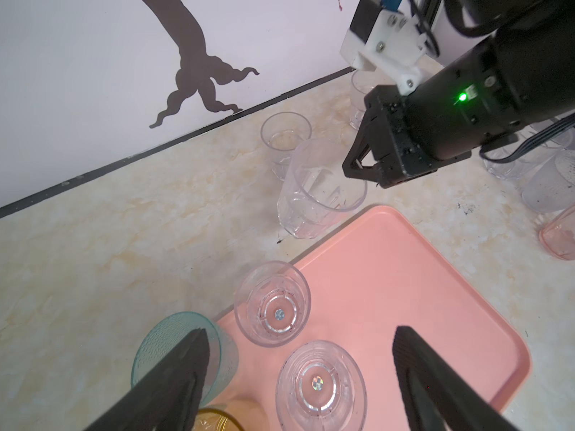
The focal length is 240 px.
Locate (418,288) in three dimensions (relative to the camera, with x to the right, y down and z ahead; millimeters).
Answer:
(191, 98, 345)

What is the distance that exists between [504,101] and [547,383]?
35.7 cm

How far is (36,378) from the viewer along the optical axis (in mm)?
337

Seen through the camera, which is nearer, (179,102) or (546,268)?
(546,268)

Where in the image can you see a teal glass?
[166, 347]

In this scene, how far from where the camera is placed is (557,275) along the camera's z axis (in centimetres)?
34.0

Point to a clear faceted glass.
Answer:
(318, 191)

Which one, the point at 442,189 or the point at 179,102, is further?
the point at 179,102

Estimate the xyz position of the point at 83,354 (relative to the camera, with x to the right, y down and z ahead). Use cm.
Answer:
(-27.2, 17.3, 34.5)

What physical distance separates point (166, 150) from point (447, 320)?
565 millimetres

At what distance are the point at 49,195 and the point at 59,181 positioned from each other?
0.101 feet

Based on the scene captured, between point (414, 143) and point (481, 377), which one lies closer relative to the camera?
point (414, 143)

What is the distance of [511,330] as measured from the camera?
30.5 centimetres

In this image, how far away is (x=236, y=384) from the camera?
314 mm

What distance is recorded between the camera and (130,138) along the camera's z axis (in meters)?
0.504

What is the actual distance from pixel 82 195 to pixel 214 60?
347 millimetres

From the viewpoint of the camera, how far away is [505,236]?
14.61 inches

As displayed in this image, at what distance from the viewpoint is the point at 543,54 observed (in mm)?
107

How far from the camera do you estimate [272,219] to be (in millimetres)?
416
